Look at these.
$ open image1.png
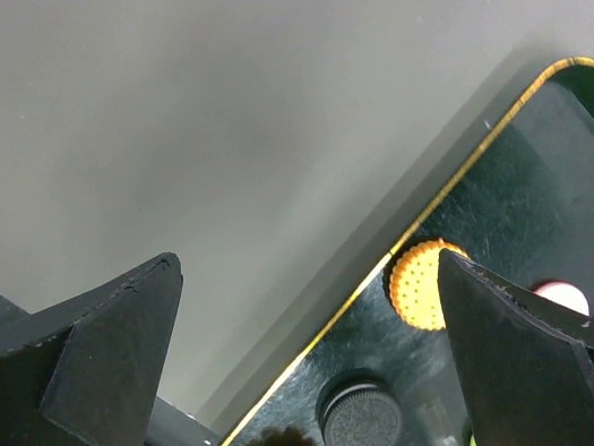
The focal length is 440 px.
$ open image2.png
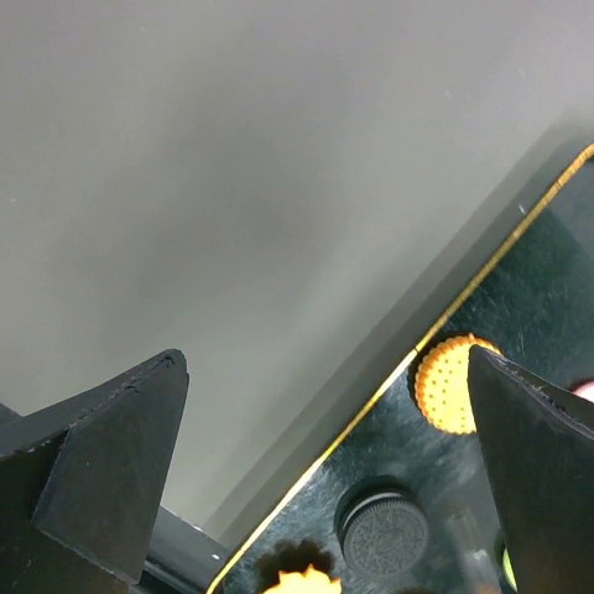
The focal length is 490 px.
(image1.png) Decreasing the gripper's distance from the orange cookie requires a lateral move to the right.
